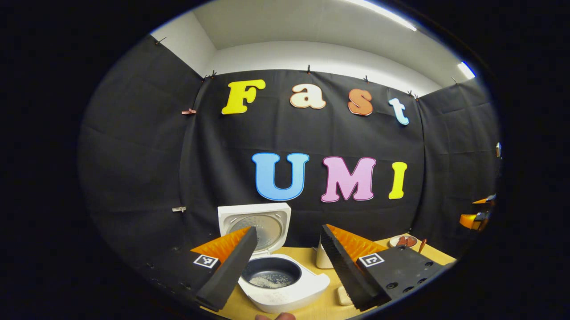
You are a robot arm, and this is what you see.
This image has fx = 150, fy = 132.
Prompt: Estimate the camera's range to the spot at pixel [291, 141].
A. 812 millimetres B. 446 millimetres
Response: A.

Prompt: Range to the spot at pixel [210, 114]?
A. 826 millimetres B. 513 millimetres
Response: A.

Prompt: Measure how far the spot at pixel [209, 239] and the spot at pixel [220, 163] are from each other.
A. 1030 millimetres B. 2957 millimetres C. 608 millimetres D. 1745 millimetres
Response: C.

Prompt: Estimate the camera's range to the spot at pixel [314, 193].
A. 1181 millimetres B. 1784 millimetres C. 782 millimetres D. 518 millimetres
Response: C.

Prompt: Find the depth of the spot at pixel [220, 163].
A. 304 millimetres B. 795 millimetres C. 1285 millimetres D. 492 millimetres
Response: B.

